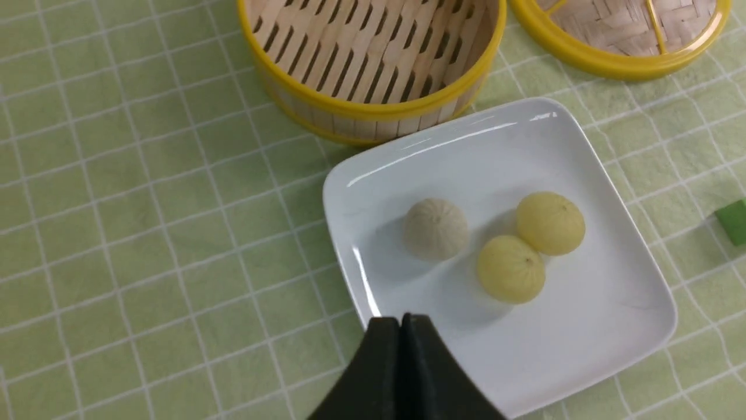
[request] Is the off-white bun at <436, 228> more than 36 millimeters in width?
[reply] yep
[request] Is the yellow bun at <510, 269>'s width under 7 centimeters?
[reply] yep
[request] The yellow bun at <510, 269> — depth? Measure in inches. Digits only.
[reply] 16.0
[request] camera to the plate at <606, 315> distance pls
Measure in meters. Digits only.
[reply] 0.441
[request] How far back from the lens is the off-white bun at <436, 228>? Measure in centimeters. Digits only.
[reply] 40.9
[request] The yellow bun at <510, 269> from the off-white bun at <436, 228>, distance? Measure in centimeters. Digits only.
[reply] 6.5
